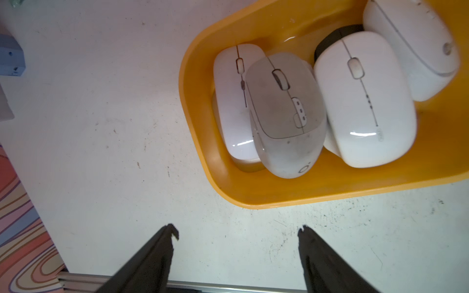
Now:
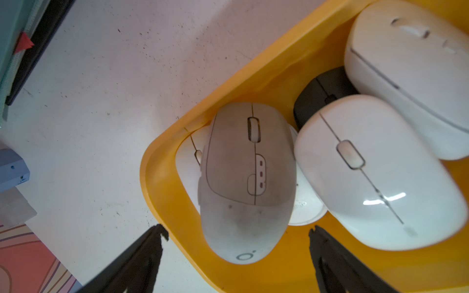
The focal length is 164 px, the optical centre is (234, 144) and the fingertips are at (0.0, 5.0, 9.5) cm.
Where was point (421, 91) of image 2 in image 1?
[409, 35]
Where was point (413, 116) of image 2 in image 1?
[401, 53]
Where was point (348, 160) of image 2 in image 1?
[353, 71]
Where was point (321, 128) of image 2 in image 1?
[340, 48]
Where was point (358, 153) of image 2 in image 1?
[361, 66]
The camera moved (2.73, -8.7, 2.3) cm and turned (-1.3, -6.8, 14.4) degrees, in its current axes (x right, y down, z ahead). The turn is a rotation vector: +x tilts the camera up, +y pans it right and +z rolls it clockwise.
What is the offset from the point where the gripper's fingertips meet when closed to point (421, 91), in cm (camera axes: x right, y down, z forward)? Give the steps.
Same point in image 1: (409, 35)
Lens distortion: small
With the camera's turn undone = (409, 35) rotated by (1.3, 6.8, -14.4) degrees = (420, -36)
Parallax in y = -36 - 91 = -127 px
Pixels from centre = -36 - 144 = -180 px
Depth = (focal length · move down - pixels from centre · move ahead) / parallax = (164 · (-8.7) - (-180) · 2.3) / (-127) = (-1426.8 - (-414)) / (-127) = -1012.8 / (-127) = 8.0 cm
Right of the camera ≈ 9.2 cm
Down from the camera ≈ -2.4 cm
Offset = (right, down, depth) - fingertips = (9.2, -2.4, 8.0) - (0.0, 5.0, 9.5) = (9.2, -7.4, -1.5) cm
Between the fingers? no
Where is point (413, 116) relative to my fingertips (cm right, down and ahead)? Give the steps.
Same point in image 1: (401, 53)
Lens distortion: small
With the camera's turn undone = (401, 53) rotated by (1.3, 6.8, -14.4) degrees = (415, -12)
Parallax in y = -12 - 116 = -128 px
Pixels from centre = -12 - 144 = -156 px
Depth = (focal length · move down - pixels from centre · move ahead) / parallax = (164 · (-8.7) - (-156) · 2.3) / (-128) = (-1426.8 - (-358.8)) / (-128) = -1068 / (-128) = 8.3 cm
Right of the camera = (x - centre x) · depth / focal length = (413 - 234) · 8.3 / 164 = 9.1 cm
Down from the camera = (y - centre y) · depth / focal length = (116 - 144) · 8.3 / 164 = -1.4 cm
Offset = (right, down, depth) - fingertips = (9.1, -1.4, 8.3) - (0.0, 5.0, 9.5) = (9.1, -6.4, -1.2) cm
Between the fingers? no
